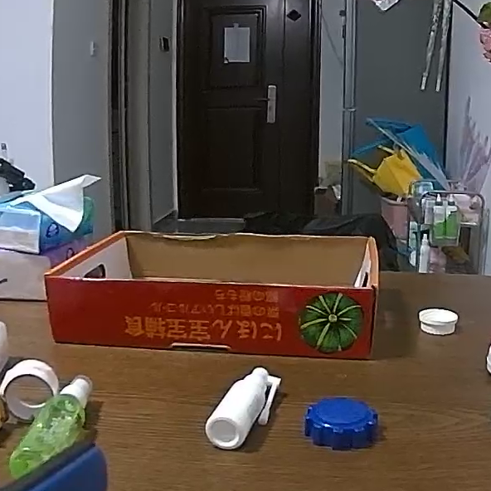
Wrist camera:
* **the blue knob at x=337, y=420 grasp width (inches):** 2.1
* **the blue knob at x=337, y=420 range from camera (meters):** 0.434
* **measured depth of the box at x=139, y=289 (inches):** 22.6
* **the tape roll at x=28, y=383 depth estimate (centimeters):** 44.1
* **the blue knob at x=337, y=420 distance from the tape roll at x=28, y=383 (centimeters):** 23.8
